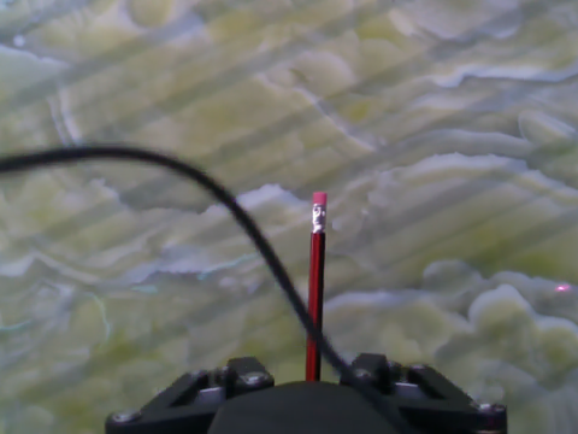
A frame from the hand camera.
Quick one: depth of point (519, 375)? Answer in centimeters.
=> About 30.2 cm.
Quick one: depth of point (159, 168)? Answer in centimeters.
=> About 31.8 cm.
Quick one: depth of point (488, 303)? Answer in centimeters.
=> About 30.4 cm.
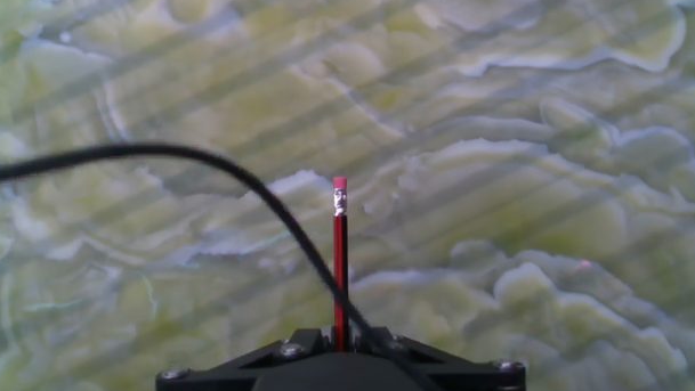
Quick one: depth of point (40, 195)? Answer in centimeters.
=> About 31.6 cm.
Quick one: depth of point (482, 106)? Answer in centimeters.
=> About 31.3 cm.
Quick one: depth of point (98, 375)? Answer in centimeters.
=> About 31.3 cm.
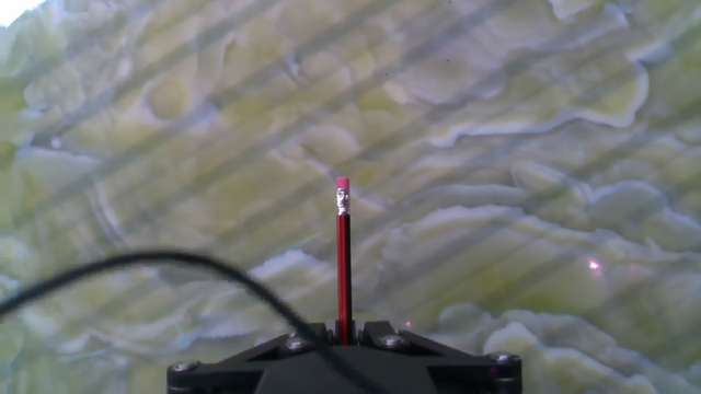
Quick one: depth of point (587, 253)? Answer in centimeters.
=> About 30.8 cm.
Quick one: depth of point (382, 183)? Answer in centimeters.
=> About 31.4 cm.
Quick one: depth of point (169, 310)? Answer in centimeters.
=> About 31.7 cm.
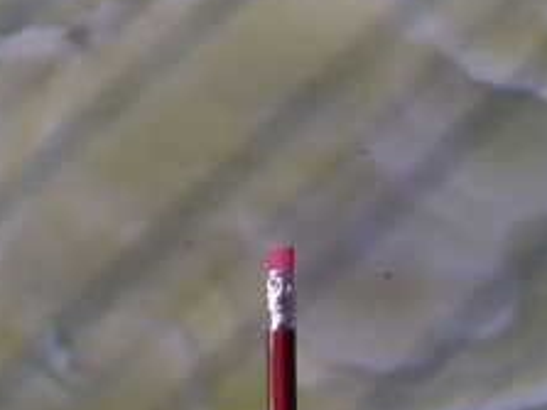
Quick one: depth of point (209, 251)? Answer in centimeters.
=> About 32.2 cm.
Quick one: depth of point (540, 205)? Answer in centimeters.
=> About 32.2 cm.
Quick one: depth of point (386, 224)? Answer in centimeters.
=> About 32.2 cm.
